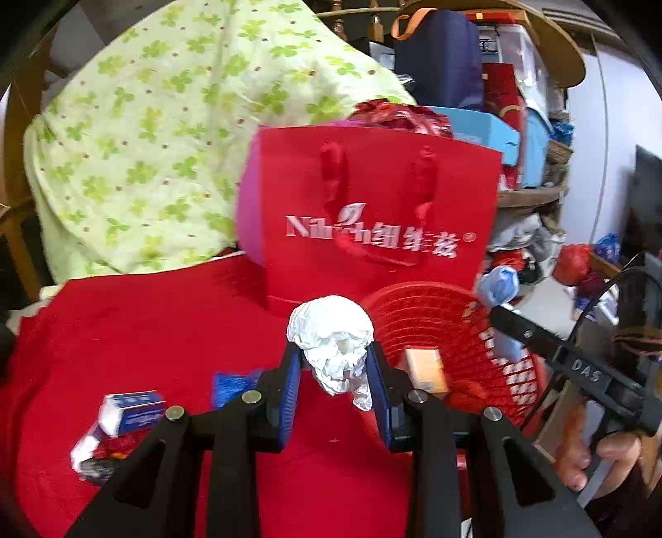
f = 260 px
Point to the crumpled white tissue.
=> (333,331)
Give me the depth of the point at (211,191).
=> 31.7 inches
Find the green clover-print quilt. Give the pixel, then the depth in inches.
=> (145,145), 25.0 inches
i need the depth for the red cloth at pixel (145,331)
=> 16.7 inches
Now find how far the point at (353,104) is from the point at (246,93).
=> 13.7 inches
